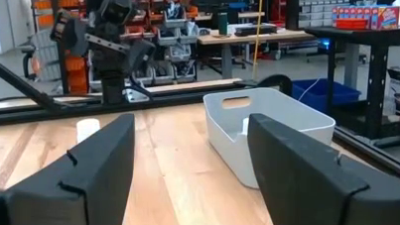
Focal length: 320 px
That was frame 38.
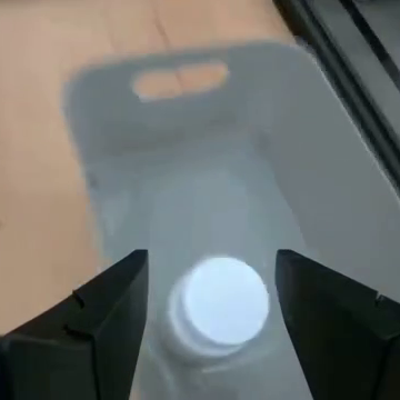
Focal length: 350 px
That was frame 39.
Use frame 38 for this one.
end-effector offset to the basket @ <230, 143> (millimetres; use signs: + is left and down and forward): [-100, +208, +308]
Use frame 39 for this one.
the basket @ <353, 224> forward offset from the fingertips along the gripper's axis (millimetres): 88
